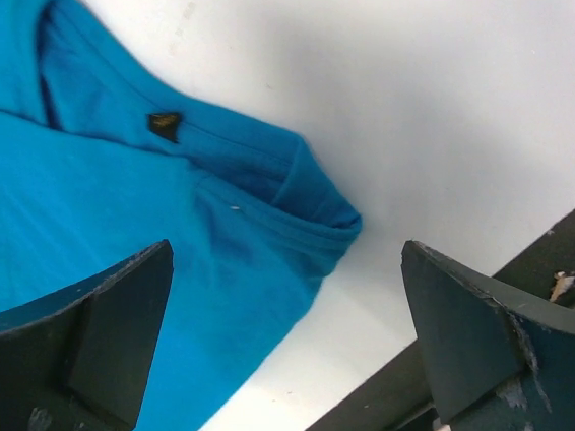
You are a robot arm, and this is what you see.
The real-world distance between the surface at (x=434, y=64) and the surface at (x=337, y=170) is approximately 6 centimetres.
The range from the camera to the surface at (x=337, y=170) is 18 centimetres.
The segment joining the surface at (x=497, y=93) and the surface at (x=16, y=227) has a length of 28 centimetres.
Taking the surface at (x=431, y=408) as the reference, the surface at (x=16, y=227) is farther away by 6 centimetres.
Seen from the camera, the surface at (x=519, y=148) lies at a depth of 15 centimetres.
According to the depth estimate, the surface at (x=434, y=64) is 15 centimetres from the camera.
